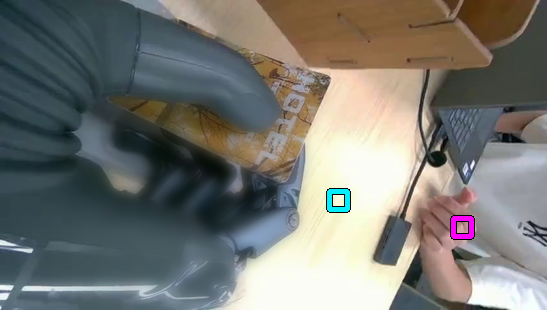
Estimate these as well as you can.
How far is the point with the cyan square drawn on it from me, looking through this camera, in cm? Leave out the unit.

35.1

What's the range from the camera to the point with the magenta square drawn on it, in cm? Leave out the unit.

45.7

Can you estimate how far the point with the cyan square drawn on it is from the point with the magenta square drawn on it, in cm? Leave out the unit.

26.1

